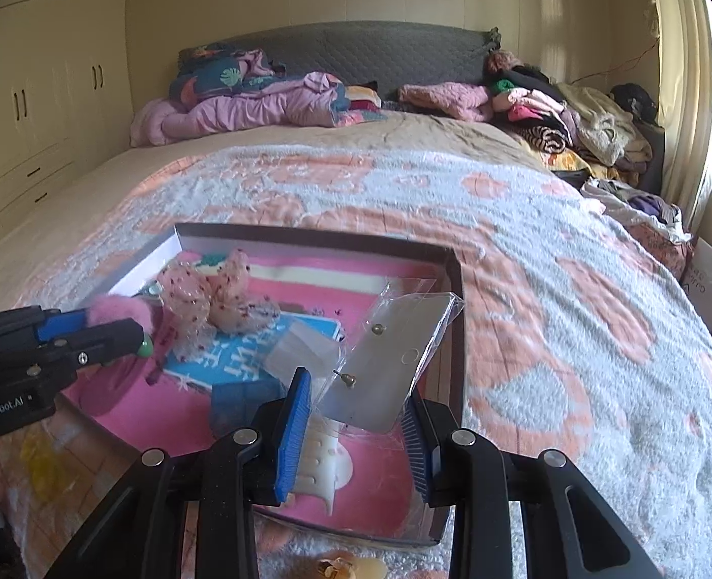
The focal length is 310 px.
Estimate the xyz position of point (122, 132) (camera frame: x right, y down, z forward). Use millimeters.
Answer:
(-2029, -1396, 1898)

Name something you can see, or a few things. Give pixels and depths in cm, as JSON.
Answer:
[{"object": "earring card", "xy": [397, 358], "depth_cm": 11.3}]

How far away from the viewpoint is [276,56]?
60.32 inches

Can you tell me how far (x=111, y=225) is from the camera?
1.365 feet

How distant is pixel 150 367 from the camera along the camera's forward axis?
19.0cm

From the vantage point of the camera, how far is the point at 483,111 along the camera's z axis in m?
1.30

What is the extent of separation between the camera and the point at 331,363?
17.2 centimetres

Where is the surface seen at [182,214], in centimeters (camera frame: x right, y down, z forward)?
(-26.3, -11.6, 41.2)

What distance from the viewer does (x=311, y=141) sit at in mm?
815

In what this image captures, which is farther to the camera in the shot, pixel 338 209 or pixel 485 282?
pixel 338 209

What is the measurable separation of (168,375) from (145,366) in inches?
1.07

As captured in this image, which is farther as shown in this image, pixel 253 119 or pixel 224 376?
pixel 253 119

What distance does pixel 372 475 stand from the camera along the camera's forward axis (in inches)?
5.58

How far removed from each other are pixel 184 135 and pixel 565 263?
1.46m

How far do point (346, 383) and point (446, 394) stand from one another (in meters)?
0.07

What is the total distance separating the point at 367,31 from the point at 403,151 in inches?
58.89

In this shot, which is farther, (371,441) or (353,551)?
(371,441)

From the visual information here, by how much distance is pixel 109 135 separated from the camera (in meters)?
1.75
